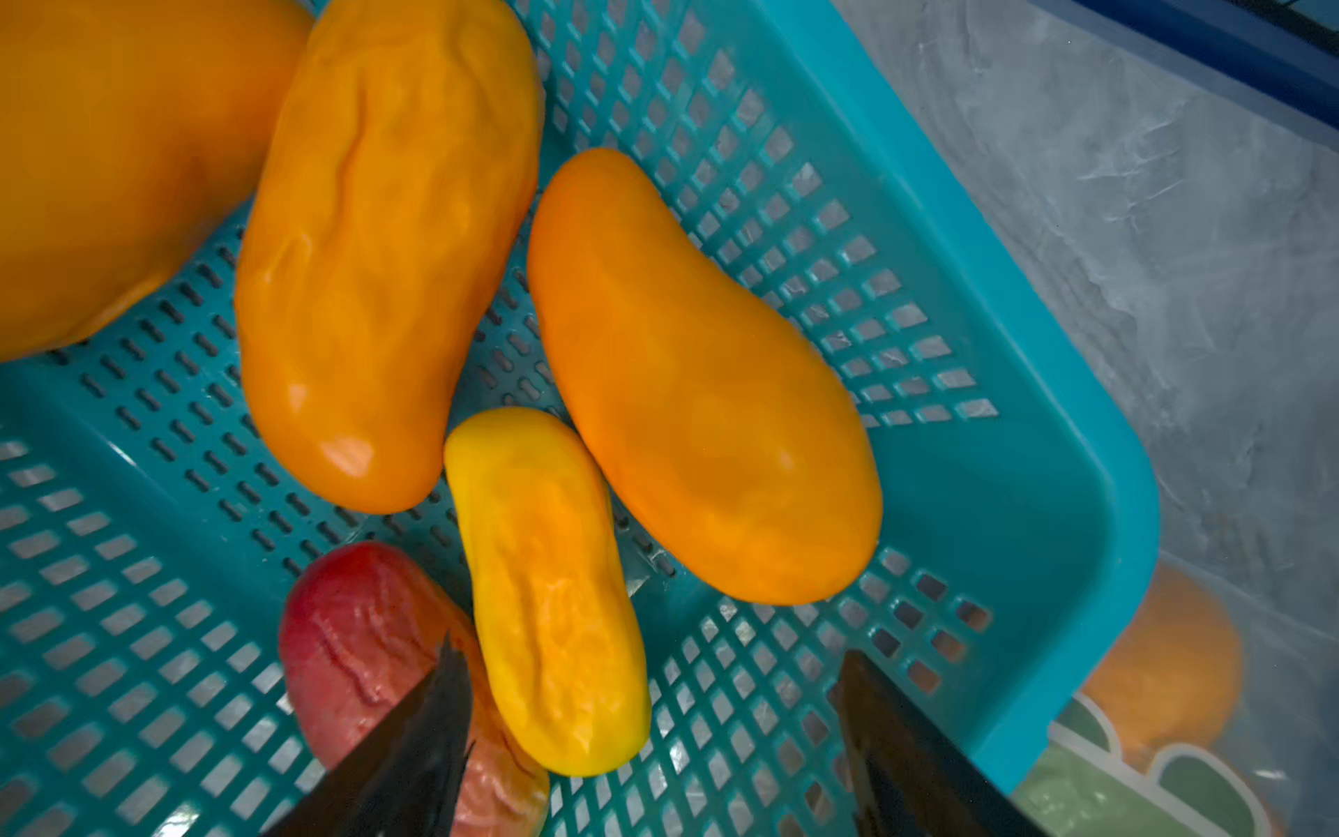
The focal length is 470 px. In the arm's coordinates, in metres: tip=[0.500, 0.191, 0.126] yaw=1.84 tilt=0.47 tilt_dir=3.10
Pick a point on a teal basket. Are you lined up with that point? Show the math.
Teal basket: at (160, 530)
Where the gripper would land: (629, 569)
Gap right in the picture: about -0.159 m
Gap up in the picture: about 0.009 m
Picture right, in the arm's axes = (cos(yaw), sin(yaw)) = (cos(1.84), sin(1.84)) = (-0.266, 0.964)
Picture up, in the arm's axes = (-sin(yaw), cos(yaw)) = (-0.964, -0.266)
Move = gap right * picture right + gap up * picture up = -0.159 * (-0.266, 0.964) + 0.009 * (-0.964, -0.266) = (0.034, -0.156) m
Target = tip + move = (0.500, 0.191) + (0.034, -0.156) = (0.534, 0.035) m
Length of the move = sqrt(0.034^2 + (-0.156)^2) = 0.160 m
Lined up (within 0.02 m)? 0.160 >= 0.02, so no
